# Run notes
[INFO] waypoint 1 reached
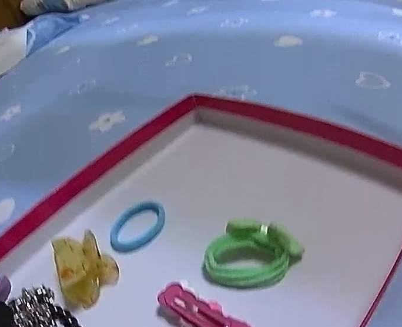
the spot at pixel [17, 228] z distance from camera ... 0.225m
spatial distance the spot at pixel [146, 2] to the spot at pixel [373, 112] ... 0.758m
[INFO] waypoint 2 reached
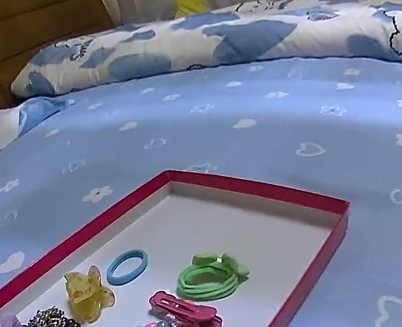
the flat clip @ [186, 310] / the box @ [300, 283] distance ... 0.081m
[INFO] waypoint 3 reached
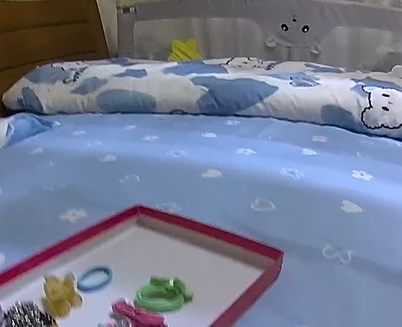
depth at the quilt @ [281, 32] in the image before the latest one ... 0.961m
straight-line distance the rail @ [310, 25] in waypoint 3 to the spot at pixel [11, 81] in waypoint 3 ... 1.336m
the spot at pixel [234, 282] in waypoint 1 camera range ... 0.182m
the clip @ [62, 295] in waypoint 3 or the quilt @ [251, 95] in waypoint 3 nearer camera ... the clip
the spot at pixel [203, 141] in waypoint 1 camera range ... 0.303m
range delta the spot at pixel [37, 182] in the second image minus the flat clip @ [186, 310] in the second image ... 0.340m
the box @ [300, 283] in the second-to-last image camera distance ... 0.217m
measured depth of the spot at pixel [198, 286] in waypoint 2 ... 0.263m
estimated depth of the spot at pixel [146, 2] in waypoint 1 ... 0.887m
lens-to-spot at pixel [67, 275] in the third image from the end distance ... 0.181m
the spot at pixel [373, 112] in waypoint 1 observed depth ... 0.292m
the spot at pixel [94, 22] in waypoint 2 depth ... 1.755m
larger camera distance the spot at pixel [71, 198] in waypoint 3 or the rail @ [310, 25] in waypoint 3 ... the rail @ [310, 25] in waypoint 3
